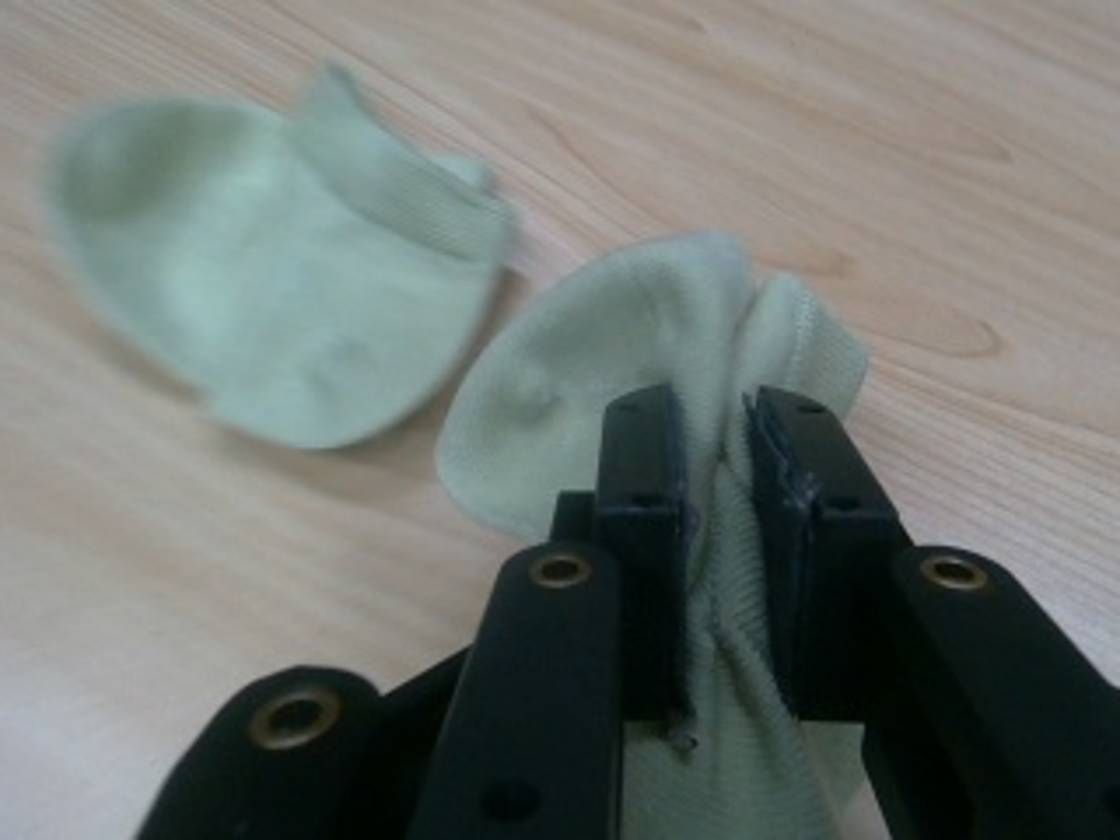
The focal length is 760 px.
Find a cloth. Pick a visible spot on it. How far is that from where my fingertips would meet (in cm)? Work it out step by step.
Where the fingertips would meet: pixel (696, 463), depth ≈ 11.2 cm
Cloth: pixel (285, 250), depth ≈ 17.0 cm
Forward = object depth − fingertip depth = 17.0 − 11.2 = 5.8 cm
Right of the fingertips ≈ -8.7 cm
Down from the fingertips ≈ -4.4 cm
Straight-line distance = √(forward² + right² + down²) = √(5.8² + (-8.7)² + (-4.4)²) = 11.3 cm
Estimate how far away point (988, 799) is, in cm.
5.2
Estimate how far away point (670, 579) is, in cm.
7.8
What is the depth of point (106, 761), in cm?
13.5
